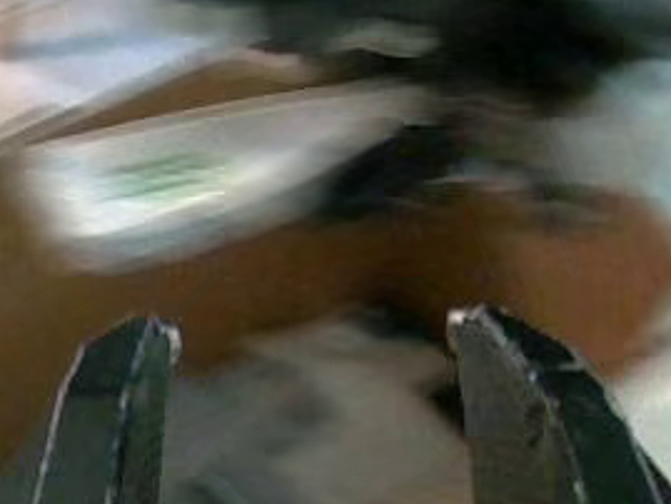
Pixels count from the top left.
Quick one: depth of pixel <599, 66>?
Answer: 8.4 inches
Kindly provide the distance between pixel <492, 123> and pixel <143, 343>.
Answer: 5.6 inches
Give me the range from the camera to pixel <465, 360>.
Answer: 4.3 inches
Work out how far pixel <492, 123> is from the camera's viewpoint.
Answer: 8.8 inches
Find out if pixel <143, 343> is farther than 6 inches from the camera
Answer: no
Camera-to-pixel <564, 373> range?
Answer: 3.5 inches
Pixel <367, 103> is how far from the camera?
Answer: 8.4 inches
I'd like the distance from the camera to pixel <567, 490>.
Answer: 3.1 inches
